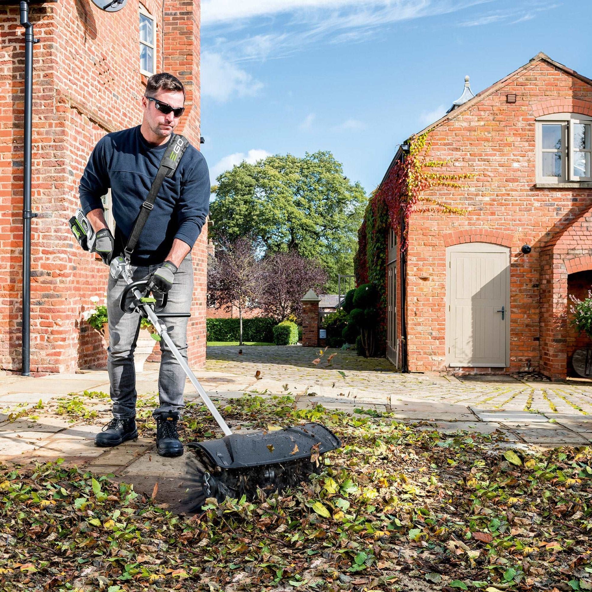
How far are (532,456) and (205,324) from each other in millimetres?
7665

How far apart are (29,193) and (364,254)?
11.7 m

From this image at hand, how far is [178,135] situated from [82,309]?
4.92m

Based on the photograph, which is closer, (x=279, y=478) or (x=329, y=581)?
(x=329, y=581)

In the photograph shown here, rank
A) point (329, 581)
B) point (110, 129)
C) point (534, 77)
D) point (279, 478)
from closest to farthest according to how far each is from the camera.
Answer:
point (329, 581)
point (279, 478)
point (110, 129)
point (534, 77)

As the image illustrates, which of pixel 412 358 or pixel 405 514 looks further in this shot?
pixel 412 358

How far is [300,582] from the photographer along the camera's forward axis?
7.41 ft

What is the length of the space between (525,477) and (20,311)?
6357mm

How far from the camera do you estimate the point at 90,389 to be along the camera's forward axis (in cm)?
602

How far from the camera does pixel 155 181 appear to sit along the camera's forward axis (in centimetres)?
349

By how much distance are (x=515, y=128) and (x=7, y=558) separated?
10.4m

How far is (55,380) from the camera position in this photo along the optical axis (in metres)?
6.66

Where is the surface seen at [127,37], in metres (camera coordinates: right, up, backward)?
(-2.84, 4.36, -9.49)

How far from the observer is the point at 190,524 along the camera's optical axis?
2650 millimetres

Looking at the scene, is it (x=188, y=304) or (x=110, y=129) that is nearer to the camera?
(x=188, y=304)

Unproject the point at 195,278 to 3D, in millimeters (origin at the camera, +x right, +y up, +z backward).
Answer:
(-1809, 319, -10109)

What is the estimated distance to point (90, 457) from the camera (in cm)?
353

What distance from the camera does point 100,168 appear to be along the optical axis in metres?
3.67

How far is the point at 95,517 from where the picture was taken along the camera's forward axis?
2697mm

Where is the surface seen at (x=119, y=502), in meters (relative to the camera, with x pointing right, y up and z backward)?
(-0.89, -1.05, -2.86)

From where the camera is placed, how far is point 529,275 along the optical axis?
34.0 feet

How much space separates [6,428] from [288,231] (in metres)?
34.8

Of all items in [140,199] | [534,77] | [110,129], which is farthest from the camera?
[534,77]
